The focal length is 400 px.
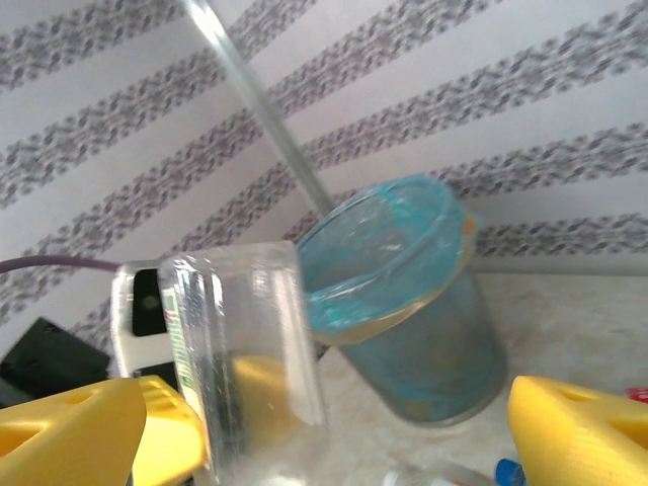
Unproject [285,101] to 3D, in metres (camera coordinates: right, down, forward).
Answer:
(-0.082, -0.304, 0.829)

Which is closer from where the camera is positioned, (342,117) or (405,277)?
(405,277)

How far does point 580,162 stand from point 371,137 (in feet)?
1.142

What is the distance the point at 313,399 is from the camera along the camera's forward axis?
0.541 ft

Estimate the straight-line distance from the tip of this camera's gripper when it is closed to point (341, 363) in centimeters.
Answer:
73.9

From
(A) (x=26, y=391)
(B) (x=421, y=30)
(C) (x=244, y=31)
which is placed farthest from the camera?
(C) (x=244, y=31)

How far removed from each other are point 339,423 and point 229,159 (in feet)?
1.799

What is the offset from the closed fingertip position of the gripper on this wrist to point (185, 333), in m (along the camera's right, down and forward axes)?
(-0.054, -0.002, 0.059)

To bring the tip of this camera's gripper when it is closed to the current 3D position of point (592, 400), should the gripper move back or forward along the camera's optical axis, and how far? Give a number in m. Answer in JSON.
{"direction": "back", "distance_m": 0.017}

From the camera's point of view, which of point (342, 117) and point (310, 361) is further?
point (342, 117)

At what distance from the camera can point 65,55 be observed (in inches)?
25.31

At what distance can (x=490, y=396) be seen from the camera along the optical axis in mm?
553

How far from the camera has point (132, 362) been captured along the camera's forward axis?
23.2cm

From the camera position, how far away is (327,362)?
832mm

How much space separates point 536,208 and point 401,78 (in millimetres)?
301

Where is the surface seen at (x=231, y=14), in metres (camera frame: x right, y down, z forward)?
(-0.180, -0.451, 0.766)

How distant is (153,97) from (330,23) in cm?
34.6

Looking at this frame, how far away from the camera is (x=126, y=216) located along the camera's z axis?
0.693 meters

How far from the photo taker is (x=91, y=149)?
0.663m

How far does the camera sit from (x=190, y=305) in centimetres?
15.3

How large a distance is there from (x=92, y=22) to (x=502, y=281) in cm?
85.6

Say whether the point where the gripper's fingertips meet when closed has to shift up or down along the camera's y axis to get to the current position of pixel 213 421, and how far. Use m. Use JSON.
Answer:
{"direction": "down", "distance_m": 0.033}

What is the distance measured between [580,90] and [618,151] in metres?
0.096

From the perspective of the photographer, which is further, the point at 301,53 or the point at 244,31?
the point at 244,31

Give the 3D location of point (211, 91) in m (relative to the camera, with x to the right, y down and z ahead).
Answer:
(-0.227, -0.313, 0.797)

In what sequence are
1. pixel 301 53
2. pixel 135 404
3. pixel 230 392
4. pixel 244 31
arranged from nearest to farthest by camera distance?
pixel 135 404
pixel 230 392
pixel 301 53
pixel 244 31

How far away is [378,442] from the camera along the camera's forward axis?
602 mm
